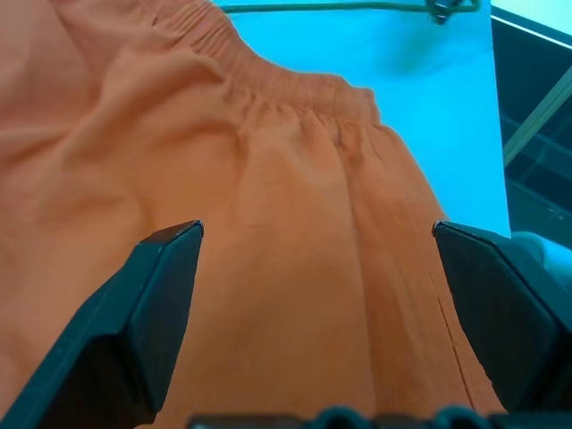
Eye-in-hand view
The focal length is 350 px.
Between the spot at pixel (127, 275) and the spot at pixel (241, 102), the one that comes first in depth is the spot at pixel (127, 275).
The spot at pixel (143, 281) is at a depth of 6.7 centimetres.
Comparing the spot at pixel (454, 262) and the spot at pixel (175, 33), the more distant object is the spot at pixel (175, 33).
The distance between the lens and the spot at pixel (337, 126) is 20.9 centimetres.
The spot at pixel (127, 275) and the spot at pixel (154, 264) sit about 0.5 centimetres from each other.
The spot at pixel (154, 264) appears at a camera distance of 7.1 centimetres.
